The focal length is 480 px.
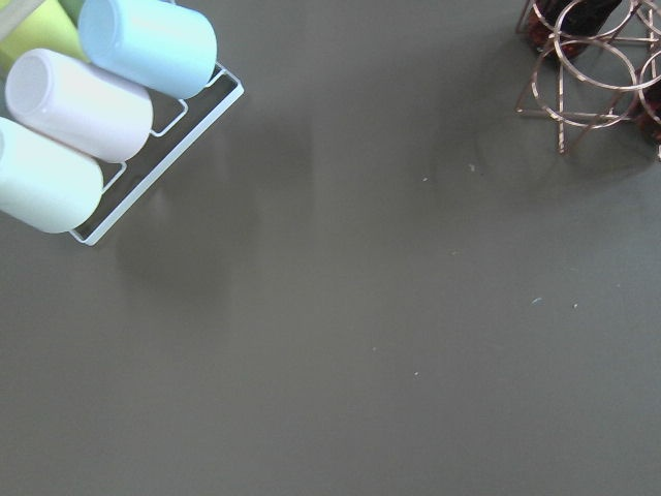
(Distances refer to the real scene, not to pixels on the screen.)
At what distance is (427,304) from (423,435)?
0.112m

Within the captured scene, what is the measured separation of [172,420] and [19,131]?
26.4cm

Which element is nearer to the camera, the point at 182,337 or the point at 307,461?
the point at 307,461

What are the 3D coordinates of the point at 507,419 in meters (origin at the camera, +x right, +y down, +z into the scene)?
(0.149, 0.142, 0.405)

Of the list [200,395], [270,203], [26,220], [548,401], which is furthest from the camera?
[270,203]

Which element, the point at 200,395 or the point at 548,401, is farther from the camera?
the point at 200,395

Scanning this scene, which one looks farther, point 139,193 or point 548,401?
point 139,193

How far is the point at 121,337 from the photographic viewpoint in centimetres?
45.0

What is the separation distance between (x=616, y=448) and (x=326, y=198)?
32.7 cm

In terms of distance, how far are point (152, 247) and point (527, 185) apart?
36.2 centimetres

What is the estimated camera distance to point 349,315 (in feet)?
1.432

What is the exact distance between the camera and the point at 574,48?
463 mm

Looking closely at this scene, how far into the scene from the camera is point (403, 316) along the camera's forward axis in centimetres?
43.2

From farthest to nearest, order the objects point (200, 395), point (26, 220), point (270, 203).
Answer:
point (270, 203)
point (200, 395)
point (26, 220)

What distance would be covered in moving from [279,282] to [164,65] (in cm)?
20.6

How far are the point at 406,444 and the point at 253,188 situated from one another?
0.273 m

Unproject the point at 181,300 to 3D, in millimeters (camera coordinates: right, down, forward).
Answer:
(-141, 47, 454)

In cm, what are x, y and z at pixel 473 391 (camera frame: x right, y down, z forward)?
(12.2, 12.0, 41.3)

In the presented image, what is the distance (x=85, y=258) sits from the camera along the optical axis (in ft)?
1.546

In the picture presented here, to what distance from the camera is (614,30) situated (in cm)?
44.7

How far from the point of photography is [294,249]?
1.492 feet

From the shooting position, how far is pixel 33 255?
47.7 cm

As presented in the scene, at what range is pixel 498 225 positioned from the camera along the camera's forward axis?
44.3 cm
